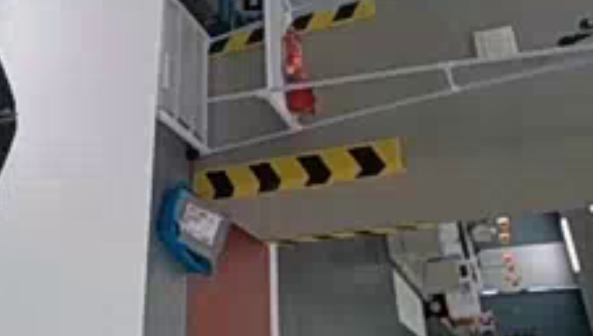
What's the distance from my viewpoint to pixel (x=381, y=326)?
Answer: 5.44 m
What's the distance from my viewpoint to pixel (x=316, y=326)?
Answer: 3.56 m
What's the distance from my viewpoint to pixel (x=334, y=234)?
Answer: 2.77 m
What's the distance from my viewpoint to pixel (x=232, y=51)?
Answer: 2.40 m
